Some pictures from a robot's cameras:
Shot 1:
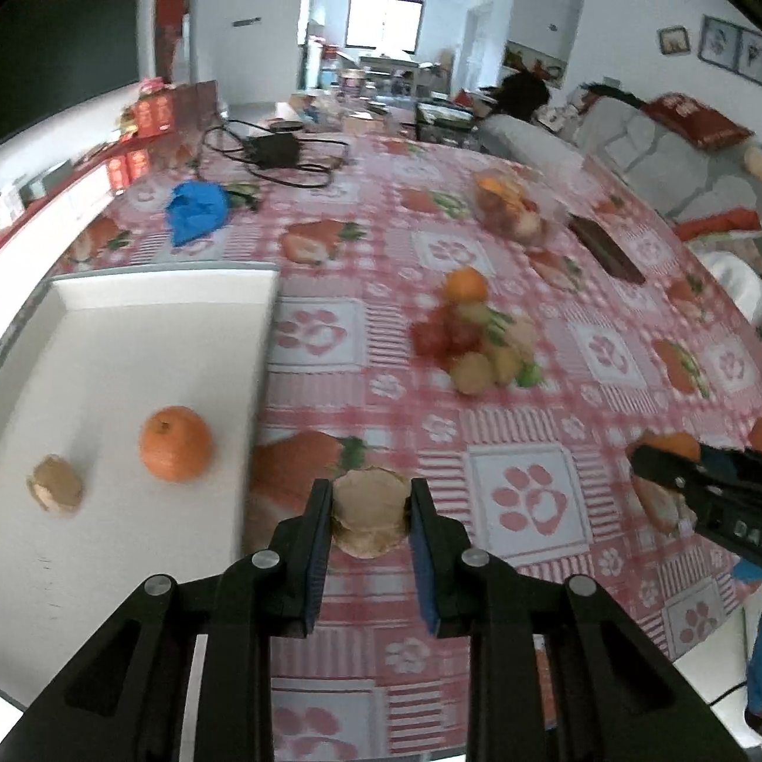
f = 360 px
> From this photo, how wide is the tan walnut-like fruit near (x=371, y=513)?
2.2 centimeters
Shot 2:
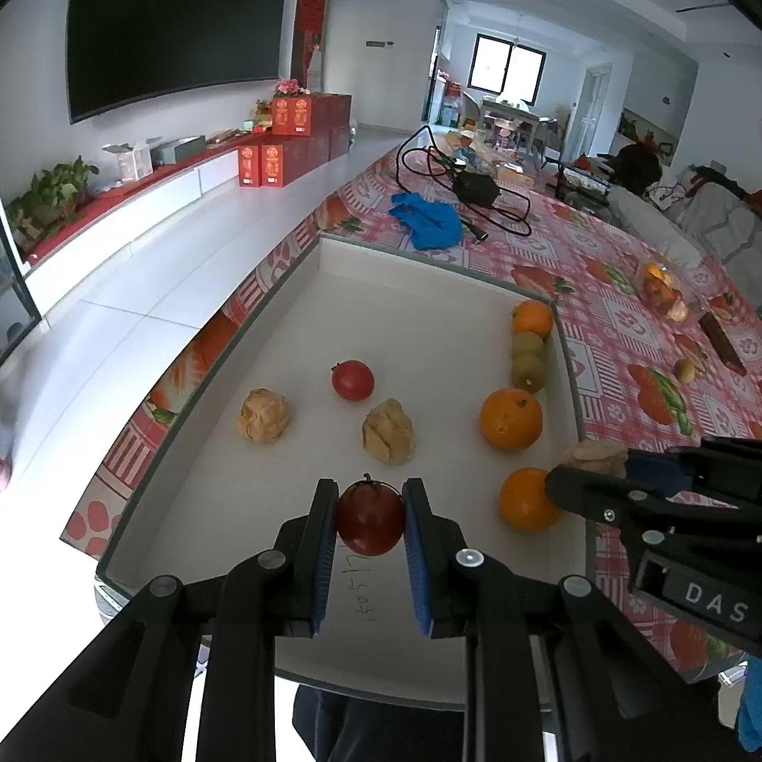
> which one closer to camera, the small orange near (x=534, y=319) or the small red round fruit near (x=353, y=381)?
The small red round fruit
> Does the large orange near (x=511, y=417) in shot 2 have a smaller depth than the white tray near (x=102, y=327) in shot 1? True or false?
True
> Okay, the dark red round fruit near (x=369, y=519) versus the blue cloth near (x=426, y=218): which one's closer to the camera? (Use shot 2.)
The dark red round fruit
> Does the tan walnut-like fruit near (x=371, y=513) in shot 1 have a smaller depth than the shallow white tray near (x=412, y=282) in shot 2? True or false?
True
